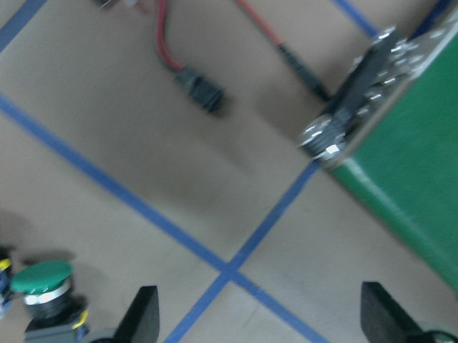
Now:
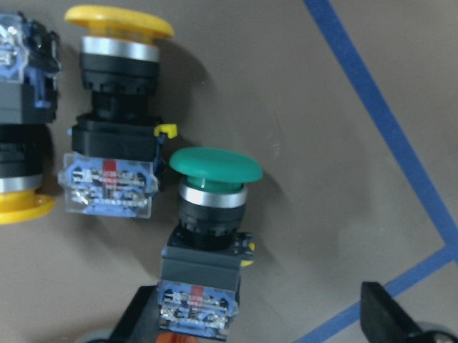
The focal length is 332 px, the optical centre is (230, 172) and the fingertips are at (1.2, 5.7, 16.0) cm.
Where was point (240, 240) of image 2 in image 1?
[76, 311]
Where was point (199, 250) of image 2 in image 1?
[47, 327]
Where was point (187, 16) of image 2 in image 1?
out of view
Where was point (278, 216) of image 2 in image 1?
[103, 286]
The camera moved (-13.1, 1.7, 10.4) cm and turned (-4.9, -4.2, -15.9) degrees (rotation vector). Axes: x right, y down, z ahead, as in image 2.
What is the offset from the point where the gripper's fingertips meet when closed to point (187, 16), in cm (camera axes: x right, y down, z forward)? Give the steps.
In image 1: out of view, so can't triangulate
Depth by eye ≈ 14.6 cm
Right of the camera = (x - centre x) × depth / focal length = (187 - 230) × 14.6 / 332 = -1.9 cm
Down from the camera = (y - centre y) × depth / focal length = (16 - 172) × 14.6 / 332 = -6.9 cm
From the fingertips = (right, down, depth) - fingertips = (-1.9, -6.9, 14.6) - (1.2, 5.7, 16.0) = (-3.1, -12.6, -1.4) cm
Would the fingertips close on that exact spot? no
